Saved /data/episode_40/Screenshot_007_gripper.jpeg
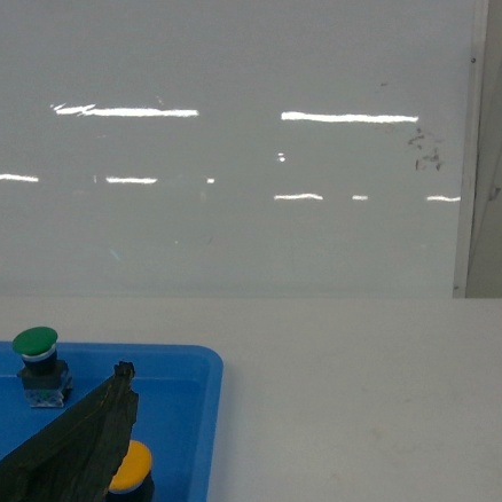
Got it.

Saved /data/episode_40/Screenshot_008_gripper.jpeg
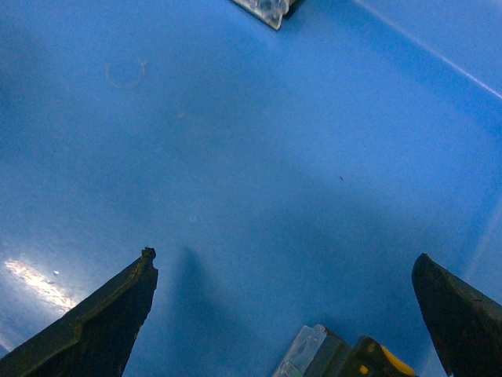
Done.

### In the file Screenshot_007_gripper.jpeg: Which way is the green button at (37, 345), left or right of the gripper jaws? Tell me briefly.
Pretty sure it's left.

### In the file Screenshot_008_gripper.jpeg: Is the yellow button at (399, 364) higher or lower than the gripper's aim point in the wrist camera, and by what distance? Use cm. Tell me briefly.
Roughly 2.2 cm down.

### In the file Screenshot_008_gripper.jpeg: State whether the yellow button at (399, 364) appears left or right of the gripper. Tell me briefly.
Pretty sure it's right.

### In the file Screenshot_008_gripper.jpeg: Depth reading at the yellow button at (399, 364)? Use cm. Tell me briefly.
Maybe 9.7 cm.

